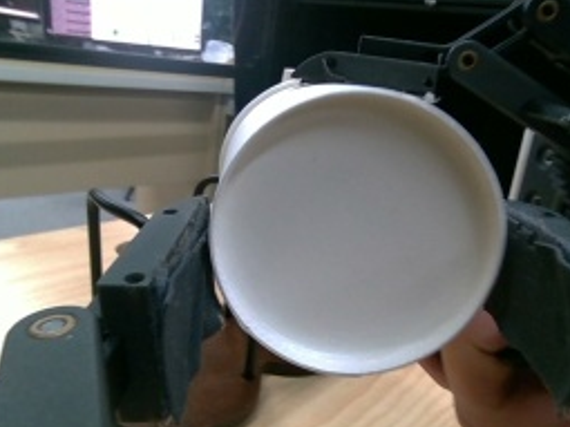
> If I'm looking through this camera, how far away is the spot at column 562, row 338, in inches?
Approximately 3.0 in.
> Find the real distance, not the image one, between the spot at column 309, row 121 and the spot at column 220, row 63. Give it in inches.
Approximately 66.7 in.
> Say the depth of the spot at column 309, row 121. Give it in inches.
Approximately 3.7 in.
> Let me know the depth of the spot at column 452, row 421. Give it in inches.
Approximately 12.1 in.
